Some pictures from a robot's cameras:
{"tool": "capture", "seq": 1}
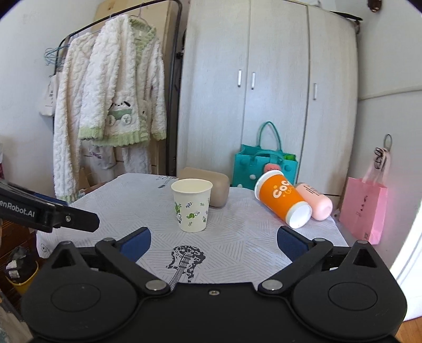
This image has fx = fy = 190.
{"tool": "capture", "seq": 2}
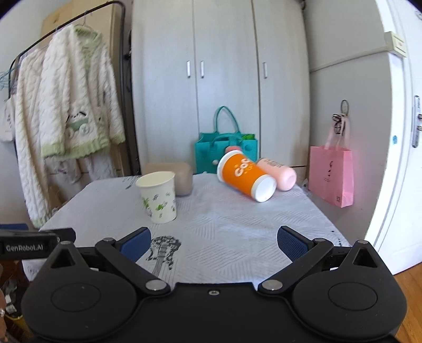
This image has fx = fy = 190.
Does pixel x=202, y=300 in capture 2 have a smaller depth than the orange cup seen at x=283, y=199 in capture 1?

Yes.

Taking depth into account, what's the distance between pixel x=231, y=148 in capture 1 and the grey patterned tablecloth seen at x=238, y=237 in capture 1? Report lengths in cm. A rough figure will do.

79

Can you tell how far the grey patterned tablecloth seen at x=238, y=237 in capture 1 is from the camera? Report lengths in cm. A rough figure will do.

33

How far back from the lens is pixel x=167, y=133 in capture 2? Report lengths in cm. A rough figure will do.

104

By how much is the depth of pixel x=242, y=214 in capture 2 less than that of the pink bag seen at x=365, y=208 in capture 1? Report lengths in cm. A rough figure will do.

33

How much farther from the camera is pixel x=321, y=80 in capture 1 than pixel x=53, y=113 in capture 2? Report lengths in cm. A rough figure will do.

36

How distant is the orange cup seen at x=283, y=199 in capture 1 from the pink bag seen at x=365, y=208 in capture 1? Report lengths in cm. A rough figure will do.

65

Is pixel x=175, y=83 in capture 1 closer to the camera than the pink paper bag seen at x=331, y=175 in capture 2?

No.

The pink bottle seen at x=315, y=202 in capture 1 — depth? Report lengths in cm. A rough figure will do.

40

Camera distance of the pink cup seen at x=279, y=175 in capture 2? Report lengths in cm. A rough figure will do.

44

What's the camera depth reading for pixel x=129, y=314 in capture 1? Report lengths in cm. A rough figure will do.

4

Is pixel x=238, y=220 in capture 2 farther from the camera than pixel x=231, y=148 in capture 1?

No.

